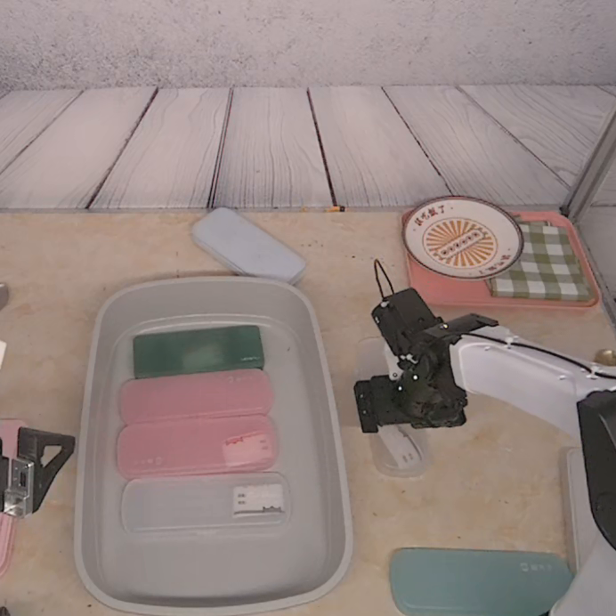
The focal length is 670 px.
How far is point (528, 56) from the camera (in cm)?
103.3
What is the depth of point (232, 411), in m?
0.97
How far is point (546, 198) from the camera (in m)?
1.25
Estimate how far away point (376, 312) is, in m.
0.82
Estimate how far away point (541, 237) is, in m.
1.18
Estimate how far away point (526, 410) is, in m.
0.60
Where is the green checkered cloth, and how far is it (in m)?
(547, 265), 1.131 m
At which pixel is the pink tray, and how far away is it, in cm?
(552, 258), 114.9 cm
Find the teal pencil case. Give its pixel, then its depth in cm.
(440, 583), 82.9 cm
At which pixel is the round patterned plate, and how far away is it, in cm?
(451, 237), 117.8 cm
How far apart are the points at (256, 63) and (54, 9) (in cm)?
31.2
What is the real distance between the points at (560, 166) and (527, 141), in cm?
8.9
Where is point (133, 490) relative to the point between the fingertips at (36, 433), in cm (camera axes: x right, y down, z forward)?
5.8, 13.8, 25.2
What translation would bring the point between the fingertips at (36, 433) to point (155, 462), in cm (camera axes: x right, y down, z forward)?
8.6, 10.6, 26.4
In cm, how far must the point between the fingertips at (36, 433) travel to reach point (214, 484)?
32.8
